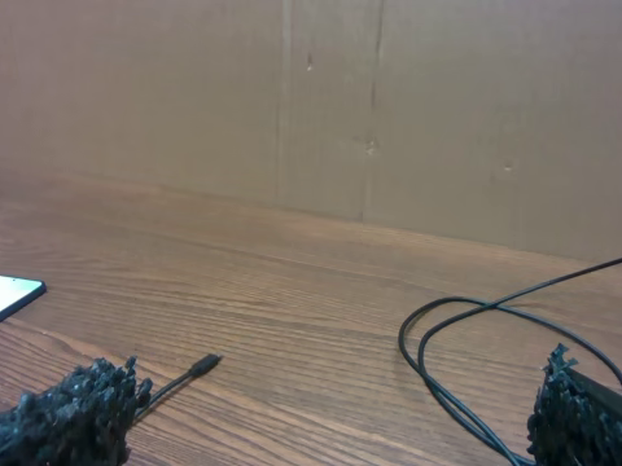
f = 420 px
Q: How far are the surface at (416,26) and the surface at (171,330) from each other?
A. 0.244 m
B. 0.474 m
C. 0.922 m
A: B
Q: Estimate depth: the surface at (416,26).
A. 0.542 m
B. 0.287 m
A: A
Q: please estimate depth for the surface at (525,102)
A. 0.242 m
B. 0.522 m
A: B
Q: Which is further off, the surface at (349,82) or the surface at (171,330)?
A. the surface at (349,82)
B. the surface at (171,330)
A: A
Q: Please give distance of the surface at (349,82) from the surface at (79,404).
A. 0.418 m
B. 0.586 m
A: B
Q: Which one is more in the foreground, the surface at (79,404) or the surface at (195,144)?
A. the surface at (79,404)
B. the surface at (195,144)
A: A
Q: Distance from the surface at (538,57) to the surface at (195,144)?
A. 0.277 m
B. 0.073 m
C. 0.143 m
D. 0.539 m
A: D
